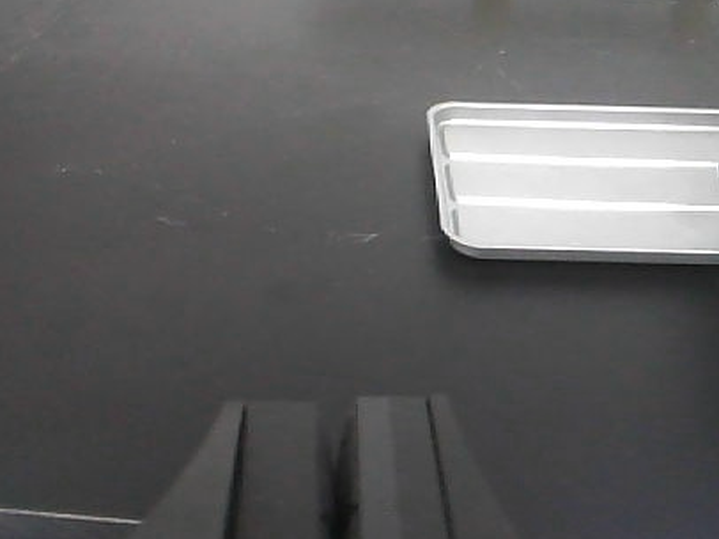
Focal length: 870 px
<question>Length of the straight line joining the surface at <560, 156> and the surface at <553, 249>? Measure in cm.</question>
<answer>9.5cm</answer>
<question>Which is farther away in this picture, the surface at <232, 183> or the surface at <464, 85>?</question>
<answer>The surface at <464, 85></answer>
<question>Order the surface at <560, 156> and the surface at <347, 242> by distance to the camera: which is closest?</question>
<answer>The surface at <347, 242></answer>
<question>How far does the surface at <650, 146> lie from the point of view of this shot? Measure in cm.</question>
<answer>48.1cm</answer>
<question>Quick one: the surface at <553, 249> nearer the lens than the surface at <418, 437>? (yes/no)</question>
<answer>No</answer>
